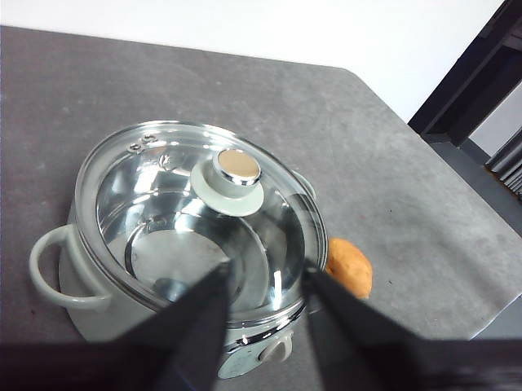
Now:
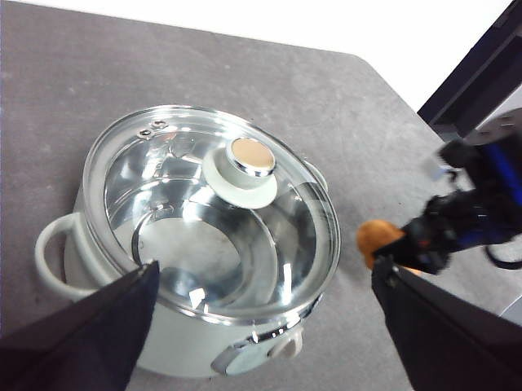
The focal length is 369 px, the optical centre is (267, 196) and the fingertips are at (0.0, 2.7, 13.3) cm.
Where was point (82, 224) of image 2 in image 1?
[75, 235]
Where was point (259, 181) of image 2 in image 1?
[246, 189]
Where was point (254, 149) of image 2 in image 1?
[240, 159]
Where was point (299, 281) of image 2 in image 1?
[288, 285]
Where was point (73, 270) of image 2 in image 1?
[67, 280]
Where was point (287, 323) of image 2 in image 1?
[277, 326]
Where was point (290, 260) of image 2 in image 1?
[280, 266]
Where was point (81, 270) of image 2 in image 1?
[74, 280]
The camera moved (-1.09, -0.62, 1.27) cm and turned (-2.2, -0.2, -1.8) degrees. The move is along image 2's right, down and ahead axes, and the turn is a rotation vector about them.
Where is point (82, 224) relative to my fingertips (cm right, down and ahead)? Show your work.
In image 1: (75, 235)
Lens distortion: small
With the camera's turn undone = (75, 235) rotated by (2.2, 0.2, 1.8) degrees = (76, 215)
Disparity in y = 215 - 224 = -9 px, too small to triangulate
Estimated depth ≈ 28.2 cm
Right of the camera ≈ -14.0 cm
Down from the camera ≈ 2.2 cm
Offset = (right, down, depth) - fingertips = (-14.0, 2.2, 28.2) - (0.0, 2.7, 13.3) = (-14.0, -0.5, 14.9) cm
Between the fingers? no
